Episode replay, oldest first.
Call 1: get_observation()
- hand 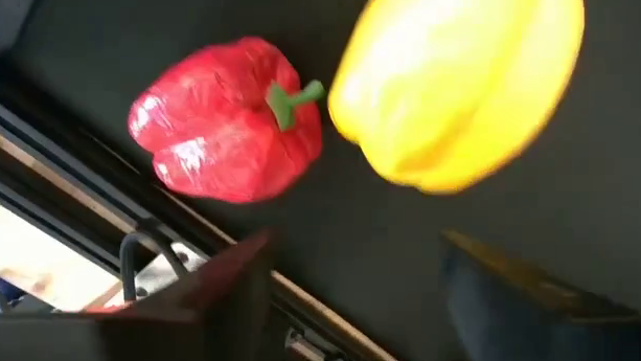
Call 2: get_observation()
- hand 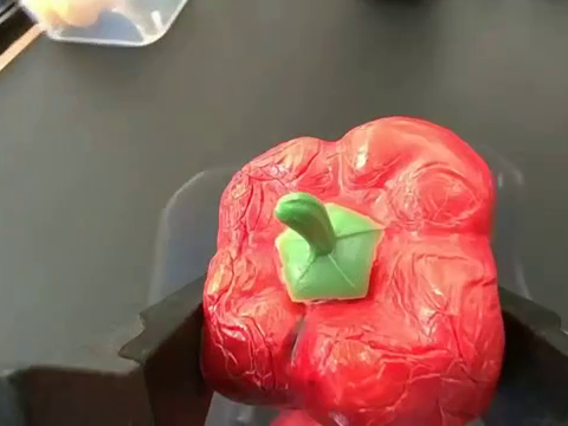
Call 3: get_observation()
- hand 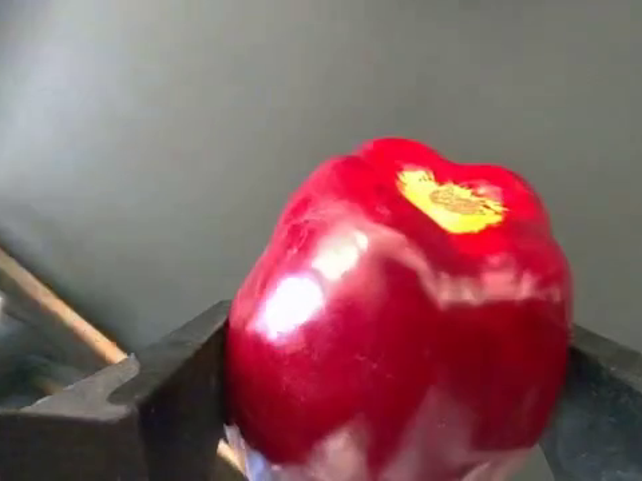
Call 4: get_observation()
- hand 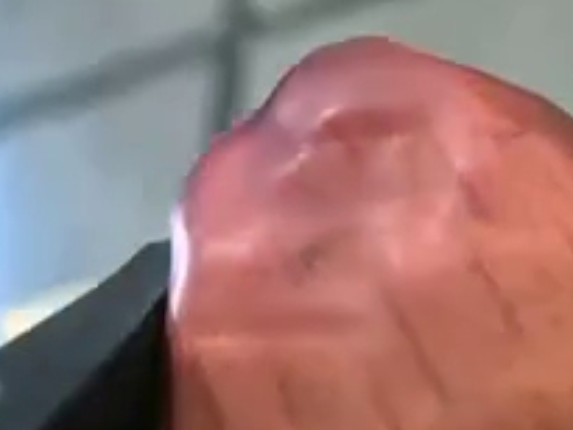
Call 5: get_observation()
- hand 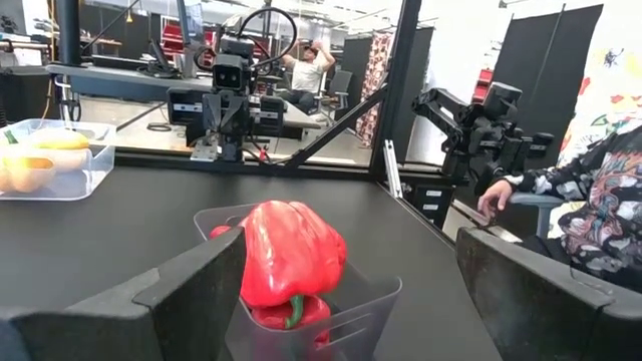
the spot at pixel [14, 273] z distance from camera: 333 mm.
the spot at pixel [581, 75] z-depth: 2126 mm.
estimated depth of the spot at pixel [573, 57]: 2203 mm.
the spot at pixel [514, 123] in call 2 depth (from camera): 267 mm.
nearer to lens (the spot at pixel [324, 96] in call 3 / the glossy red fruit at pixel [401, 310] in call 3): The glossy red fruit at pixel [401, 310] in call 3.
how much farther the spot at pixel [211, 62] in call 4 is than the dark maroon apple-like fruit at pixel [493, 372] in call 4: 1722 mm.
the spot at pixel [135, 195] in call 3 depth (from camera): 250 mm.
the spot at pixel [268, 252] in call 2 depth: 74 mm.
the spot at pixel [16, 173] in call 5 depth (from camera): 460 mm.
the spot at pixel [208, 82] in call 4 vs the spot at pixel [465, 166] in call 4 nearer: The spot at pixel [465, 166] in call 4.
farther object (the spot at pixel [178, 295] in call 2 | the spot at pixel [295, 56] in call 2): The spot at pixel [295, 56] in call 2.
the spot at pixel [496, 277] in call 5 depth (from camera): 86 mm.
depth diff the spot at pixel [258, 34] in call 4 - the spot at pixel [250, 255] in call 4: 1692 mm.
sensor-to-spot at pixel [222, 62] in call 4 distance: 1774 mm.
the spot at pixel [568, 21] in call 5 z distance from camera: 2271 mm.
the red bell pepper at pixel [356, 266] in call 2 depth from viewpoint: 66 mm.
